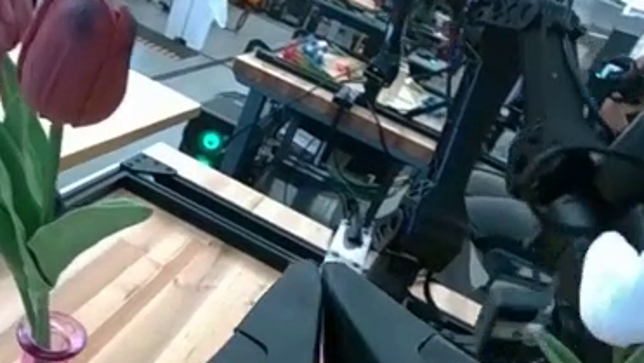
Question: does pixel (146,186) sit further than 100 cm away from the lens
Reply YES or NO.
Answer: NO

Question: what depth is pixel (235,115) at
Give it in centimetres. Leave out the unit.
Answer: 228

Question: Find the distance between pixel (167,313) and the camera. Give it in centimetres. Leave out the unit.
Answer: 55

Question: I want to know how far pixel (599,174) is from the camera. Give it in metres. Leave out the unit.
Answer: 0.43

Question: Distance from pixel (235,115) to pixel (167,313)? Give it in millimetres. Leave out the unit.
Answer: 1782

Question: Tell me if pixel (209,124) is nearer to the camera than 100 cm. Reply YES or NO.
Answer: NO

